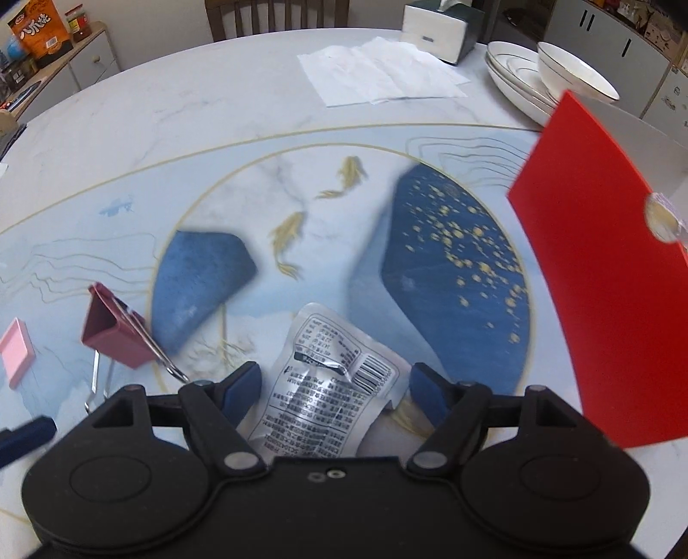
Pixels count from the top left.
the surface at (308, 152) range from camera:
23.5cm
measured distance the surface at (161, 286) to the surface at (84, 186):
17.1cm
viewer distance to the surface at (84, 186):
22.5cm
